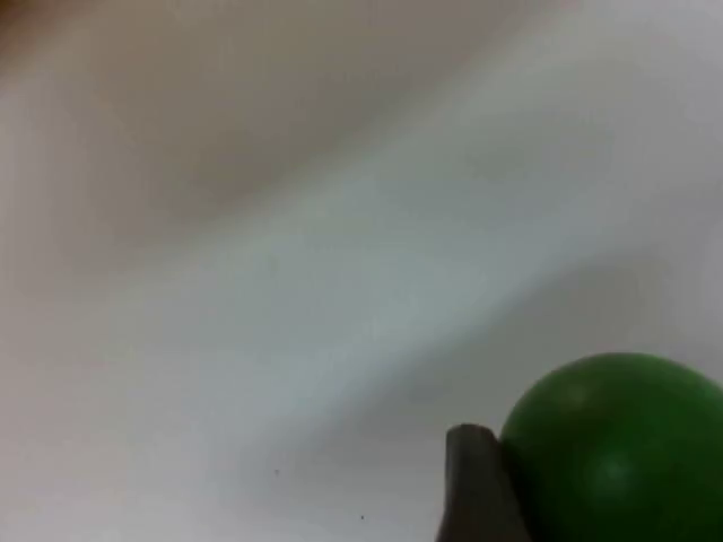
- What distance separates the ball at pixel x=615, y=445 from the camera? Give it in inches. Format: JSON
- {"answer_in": 4.3}
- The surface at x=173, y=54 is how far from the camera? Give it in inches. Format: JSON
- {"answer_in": 7.5}
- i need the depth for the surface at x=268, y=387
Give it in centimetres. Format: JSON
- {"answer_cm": 18.8}
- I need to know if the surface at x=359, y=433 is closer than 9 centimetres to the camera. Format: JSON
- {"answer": false}
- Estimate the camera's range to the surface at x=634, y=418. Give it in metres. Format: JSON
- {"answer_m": 0.110}
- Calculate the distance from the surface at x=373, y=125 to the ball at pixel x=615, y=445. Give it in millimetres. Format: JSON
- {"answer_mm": 116}
